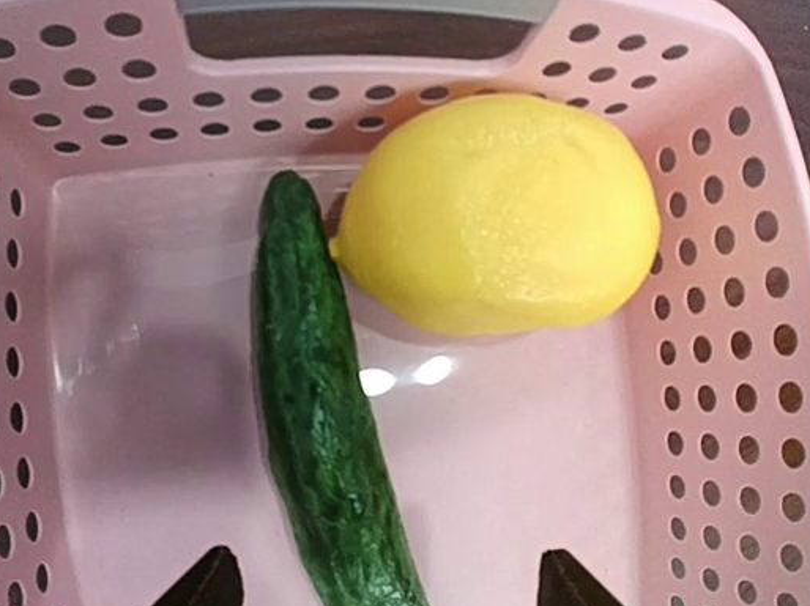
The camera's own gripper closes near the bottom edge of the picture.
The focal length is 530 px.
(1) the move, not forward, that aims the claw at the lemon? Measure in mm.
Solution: right: 24; up: 59
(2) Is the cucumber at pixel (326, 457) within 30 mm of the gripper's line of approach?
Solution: yep
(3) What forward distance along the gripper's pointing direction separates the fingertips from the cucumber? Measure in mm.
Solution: 34
